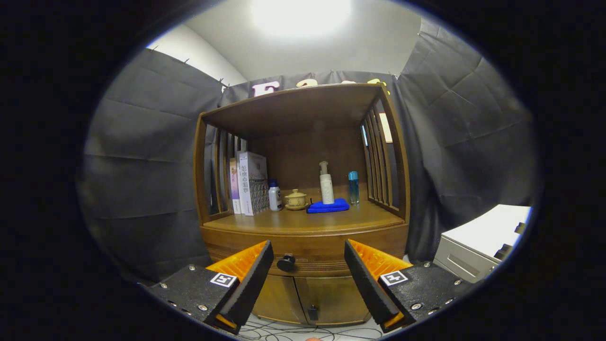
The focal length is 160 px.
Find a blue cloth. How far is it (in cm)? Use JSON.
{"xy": [318, 207], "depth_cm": 49.5}
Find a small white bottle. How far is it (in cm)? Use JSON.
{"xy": [274, 190], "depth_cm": 55.2}
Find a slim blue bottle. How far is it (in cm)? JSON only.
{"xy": [354, 191], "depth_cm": 55.2}
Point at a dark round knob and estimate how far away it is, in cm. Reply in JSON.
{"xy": [287, 262], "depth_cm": 27.8}
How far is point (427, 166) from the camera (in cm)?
84.9
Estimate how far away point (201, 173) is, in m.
0.376
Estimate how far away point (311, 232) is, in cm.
31.7
